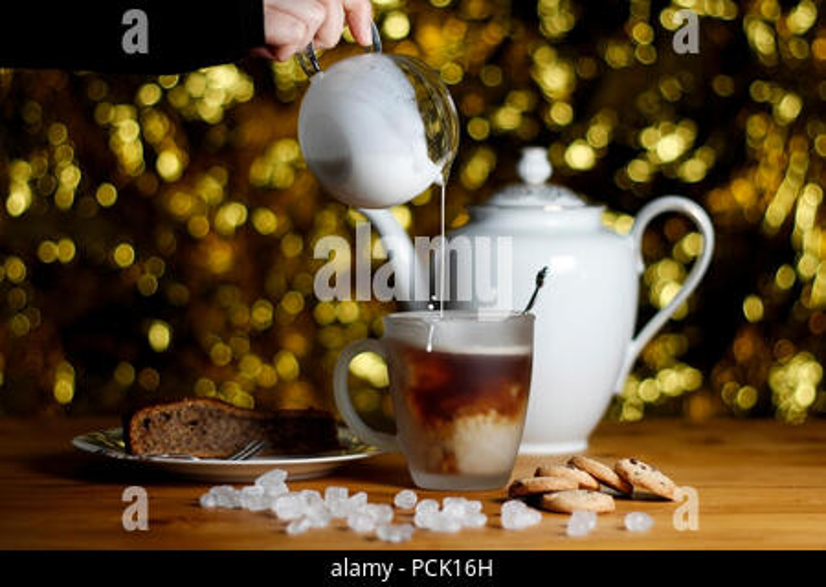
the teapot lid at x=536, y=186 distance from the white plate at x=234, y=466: 0.3 m
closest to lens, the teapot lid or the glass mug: the glass mug
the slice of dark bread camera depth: 1.4 m
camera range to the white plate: 1.3 m
